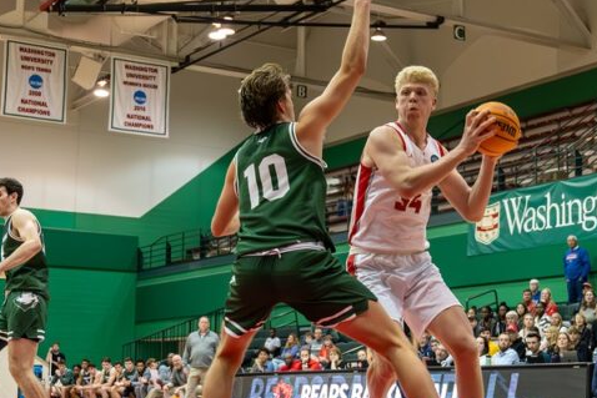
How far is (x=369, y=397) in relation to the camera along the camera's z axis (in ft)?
19.7

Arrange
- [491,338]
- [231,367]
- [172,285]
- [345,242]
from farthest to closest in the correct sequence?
[172,285] → [345,242] → [491,338] → [231,367]

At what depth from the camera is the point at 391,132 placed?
5521 mm

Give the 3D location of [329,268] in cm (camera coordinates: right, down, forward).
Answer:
(13, 29, 485)

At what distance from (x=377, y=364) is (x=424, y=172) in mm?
1236

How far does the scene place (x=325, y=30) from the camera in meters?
32.7

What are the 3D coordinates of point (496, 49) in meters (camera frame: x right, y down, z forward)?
(4.76, -3.60, 27.34)

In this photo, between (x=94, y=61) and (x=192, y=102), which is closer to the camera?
(x=94, y=61)

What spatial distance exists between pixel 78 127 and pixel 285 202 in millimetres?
29778

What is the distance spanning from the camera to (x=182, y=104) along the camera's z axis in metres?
34.7

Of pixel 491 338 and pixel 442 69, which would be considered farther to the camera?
pixel 442 69

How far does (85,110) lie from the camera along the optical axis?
34.0 metres

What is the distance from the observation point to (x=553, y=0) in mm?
24246

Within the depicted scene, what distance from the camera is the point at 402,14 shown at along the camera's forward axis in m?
23.6

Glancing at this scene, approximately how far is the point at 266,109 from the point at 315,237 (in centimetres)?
64

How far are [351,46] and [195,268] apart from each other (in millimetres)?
26385

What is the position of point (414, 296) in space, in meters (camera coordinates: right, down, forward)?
(0.58, 0.49, 5.75)

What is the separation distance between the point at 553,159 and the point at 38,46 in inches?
428

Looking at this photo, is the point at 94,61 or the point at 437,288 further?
the point at 94,61

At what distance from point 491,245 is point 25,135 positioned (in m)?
16.8

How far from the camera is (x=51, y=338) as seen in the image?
32730mm

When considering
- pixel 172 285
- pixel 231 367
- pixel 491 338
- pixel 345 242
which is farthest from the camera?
pixel 172 285

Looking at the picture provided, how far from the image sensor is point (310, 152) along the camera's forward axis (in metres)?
5.01
